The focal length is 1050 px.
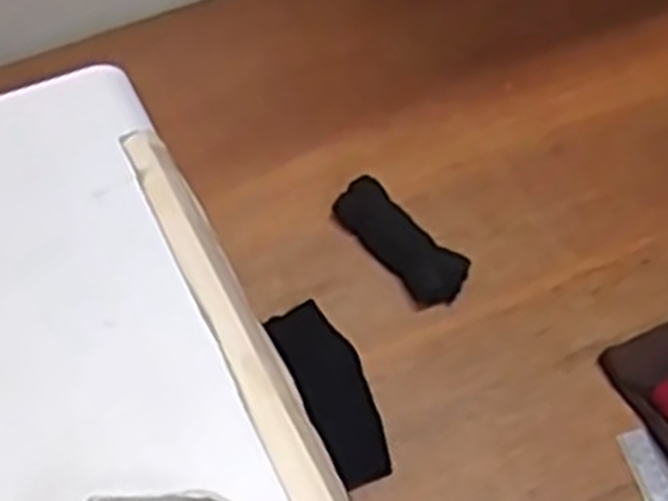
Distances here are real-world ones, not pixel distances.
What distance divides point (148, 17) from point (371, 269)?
0.40 meters

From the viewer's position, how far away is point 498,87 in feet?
3.29

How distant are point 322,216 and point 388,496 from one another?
25.3cm

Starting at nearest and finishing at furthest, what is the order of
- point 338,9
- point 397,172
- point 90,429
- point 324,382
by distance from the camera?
point 90,429 → point 324,382 → point 397,172 → point 338,9

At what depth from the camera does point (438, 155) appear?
37.25 inches

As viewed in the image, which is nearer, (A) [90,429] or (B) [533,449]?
(A) [90,429]

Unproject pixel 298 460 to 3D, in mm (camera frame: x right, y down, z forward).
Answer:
(-21, 126, 626)

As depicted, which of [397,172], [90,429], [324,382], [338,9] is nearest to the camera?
[90,429]

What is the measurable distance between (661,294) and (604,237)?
0.236 feet

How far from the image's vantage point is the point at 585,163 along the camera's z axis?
0.97 meters

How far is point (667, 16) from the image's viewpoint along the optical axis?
1.04 m

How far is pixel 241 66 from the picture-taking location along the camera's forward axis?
1.00 meters

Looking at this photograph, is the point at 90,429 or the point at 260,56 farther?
the point at 260,56

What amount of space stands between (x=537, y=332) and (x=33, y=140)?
426 mm

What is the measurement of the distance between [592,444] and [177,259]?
1.192ft

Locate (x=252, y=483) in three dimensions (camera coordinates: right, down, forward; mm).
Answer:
(-47, 135, 606)

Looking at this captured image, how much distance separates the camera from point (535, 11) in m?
1.02

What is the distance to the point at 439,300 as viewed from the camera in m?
0.87

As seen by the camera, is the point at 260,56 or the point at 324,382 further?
the point at 260,56

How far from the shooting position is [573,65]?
1018 mm

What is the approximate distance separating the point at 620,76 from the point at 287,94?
31.8 cm

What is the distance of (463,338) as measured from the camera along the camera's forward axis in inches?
33.92

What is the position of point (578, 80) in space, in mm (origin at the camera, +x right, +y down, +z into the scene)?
(235, -161, 1010)
